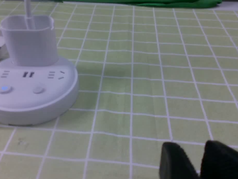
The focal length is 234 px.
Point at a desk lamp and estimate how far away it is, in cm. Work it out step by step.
Position in the image: (26, 98)
Opposite edges: (2, 28), (45, 122)
Apparent size = √((45 - 2)² + (122 - 28)²) = 103 px
Physical size ≈ 13.5 cm
Distance = focal length · physical size / apparent size = 234 · 13.5 / 103 = 30.7 cm
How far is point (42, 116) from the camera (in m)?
0.289
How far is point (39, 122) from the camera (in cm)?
29.2
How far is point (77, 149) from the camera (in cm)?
27.2
